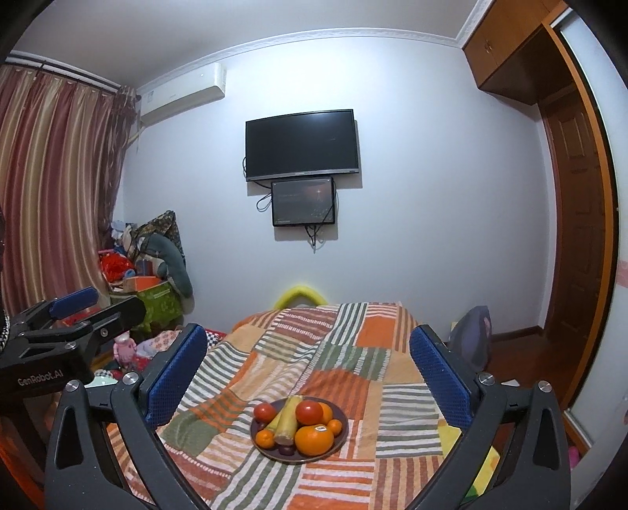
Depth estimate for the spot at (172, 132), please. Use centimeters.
Estimated at 158.1 centimeters.

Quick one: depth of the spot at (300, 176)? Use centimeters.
Its depth is about 145.2 centimeters.

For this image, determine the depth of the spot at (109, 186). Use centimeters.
The spot at (109, 186) sits about 149.6 centimeters away.

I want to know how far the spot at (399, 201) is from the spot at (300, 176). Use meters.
About 0.647 meters.

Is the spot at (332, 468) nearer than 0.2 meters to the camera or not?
No

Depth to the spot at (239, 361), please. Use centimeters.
About 64.4 centimeters from the camera.

